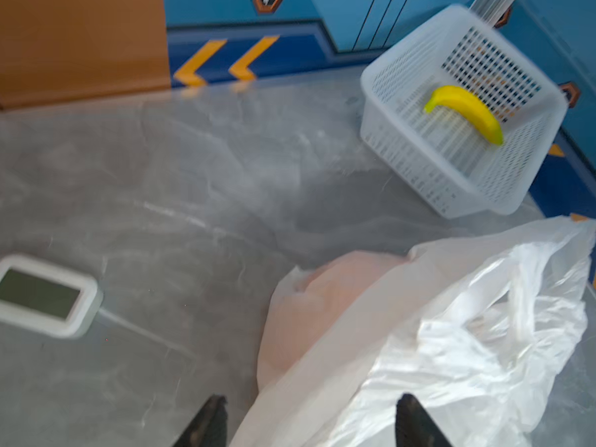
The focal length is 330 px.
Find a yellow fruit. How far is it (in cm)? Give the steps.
Position in the image: (451, 96)
Opposite edges: (431, 94), (500, 126)
Size in the image = √((500 - 431)² + (126 - 94)²) = 76 px
Real size ≈ 13.8 cm
Distance = focal length · real size / size in the image = 330 · 13.8 / 76 = 59.9 cm
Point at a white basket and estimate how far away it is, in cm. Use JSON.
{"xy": [474, 63], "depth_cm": 63.7}
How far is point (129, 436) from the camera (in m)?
0.308
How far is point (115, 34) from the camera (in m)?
0.402
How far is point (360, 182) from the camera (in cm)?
51.0
